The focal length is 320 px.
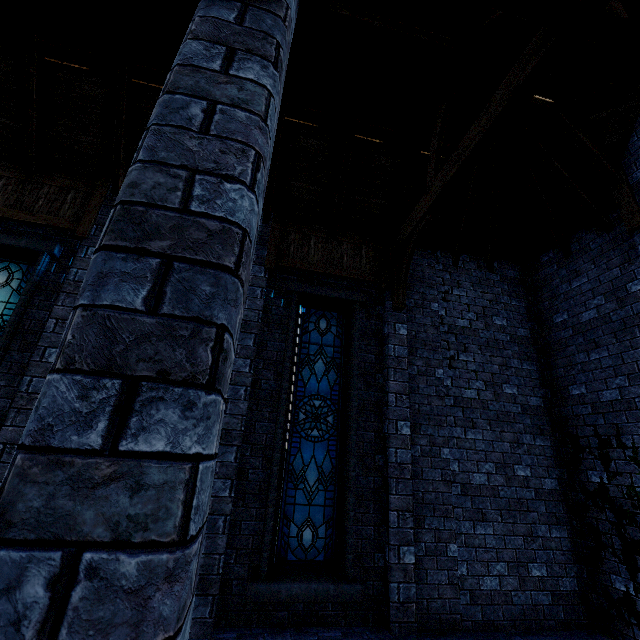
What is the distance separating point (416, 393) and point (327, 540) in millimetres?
3012

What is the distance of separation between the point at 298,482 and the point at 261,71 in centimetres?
579

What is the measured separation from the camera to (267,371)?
6016 mm

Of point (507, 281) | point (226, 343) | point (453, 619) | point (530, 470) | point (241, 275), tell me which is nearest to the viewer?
point (226, 343)

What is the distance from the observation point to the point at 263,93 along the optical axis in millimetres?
1508

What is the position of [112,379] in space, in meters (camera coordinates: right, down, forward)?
(-0.60, 0.17, 0.92)

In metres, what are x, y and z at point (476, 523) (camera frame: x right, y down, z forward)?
(2.74, 3.56, 5.60)

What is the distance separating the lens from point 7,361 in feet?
17.1

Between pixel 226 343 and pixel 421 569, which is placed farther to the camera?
pixel 421 569

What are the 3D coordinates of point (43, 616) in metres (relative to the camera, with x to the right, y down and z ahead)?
(-0.61, 0.66, 0.71)

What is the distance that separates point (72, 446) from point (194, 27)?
6.32 feet

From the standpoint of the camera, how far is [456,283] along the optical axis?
7453 millimetres

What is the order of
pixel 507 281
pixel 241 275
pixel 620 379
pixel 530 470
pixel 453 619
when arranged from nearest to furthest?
pixel 241 275
pixel 453 619
pixel 620 379
pixel 530 470
pixel 507 281

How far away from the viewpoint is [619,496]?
17.5 ft

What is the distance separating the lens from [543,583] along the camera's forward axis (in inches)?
215

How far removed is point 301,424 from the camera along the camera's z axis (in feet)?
19.8

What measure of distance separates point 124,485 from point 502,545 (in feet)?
22.7

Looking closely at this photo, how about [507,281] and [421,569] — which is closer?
[421,569]

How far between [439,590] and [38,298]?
8349 mm

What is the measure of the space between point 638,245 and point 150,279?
7412mm

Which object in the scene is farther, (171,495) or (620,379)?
(620,379)

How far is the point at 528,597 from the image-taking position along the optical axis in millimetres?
5340

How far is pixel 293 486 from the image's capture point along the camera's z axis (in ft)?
18.4
